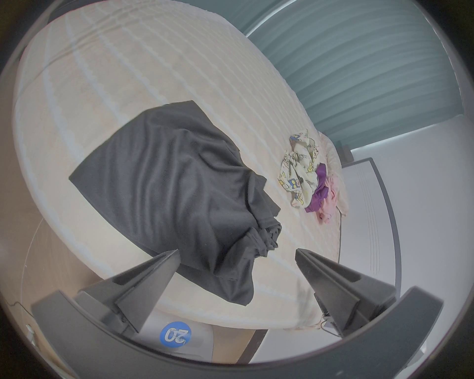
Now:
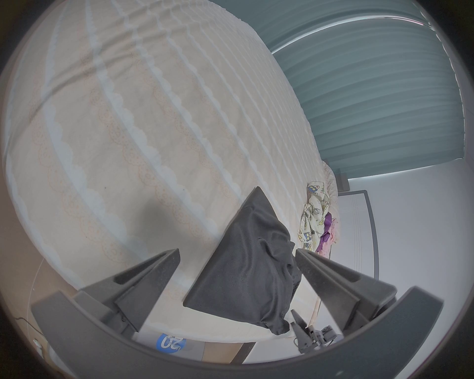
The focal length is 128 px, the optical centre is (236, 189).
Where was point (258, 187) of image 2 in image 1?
[191, 101]
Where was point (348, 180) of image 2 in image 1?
[351, 151]
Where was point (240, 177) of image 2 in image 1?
[169, 92]
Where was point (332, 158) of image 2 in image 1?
[330, 130]
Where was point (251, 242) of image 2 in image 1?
[166, 135]
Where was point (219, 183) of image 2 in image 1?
[141, 92]
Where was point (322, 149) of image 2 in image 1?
[317, 122]
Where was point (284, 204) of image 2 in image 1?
[244, 134]
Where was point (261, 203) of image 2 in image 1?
[192, 111]
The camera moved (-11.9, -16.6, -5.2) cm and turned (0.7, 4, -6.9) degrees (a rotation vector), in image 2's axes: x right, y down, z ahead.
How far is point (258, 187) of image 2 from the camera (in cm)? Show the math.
Match in image 1: (191, 101)
Lens distortion: too large to triangulate
Estimated depth ≈ 24.9 cm
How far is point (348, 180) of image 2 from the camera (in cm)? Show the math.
Match in image 1: (351, 151)
Lens distortion: too large to triangulate
Estimated depth ≈ 139.6 cm
